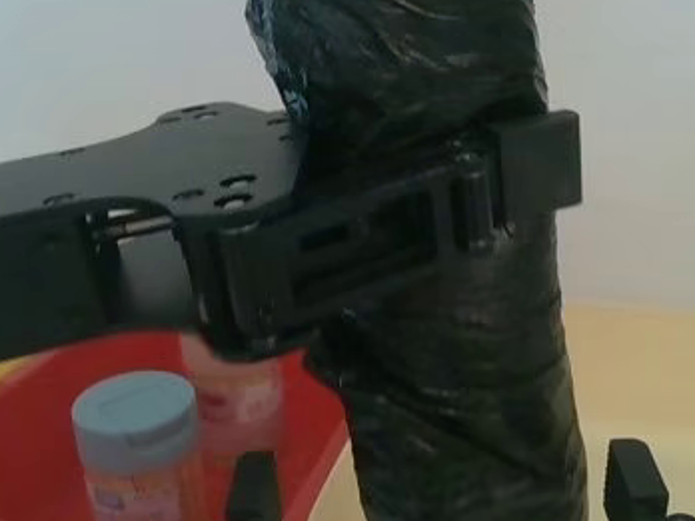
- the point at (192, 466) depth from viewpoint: 34 cm
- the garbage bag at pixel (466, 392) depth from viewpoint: 15 cm
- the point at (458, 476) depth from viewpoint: 16 cm
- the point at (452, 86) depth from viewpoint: 14 cm
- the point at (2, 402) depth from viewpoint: 37 cm
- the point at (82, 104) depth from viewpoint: 57 cm
